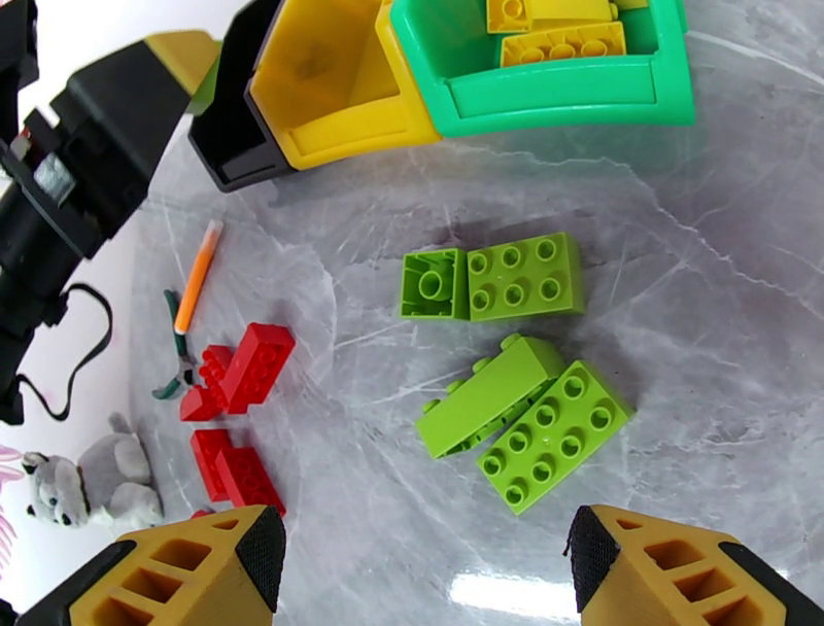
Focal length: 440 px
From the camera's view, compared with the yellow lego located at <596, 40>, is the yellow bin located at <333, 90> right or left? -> left
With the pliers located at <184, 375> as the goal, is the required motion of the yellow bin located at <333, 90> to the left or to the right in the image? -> left
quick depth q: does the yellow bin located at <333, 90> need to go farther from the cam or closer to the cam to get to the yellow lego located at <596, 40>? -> closer
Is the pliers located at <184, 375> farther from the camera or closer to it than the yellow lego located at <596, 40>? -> farther
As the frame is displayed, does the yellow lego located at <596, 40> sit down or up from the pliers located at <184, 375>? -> up
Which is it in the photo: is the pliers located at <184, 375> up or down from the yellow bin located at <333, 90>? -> down
